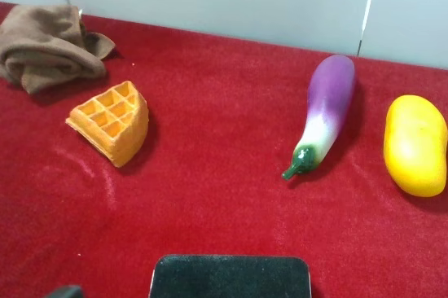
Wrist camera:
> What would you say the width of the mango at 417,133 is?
2.3 inches
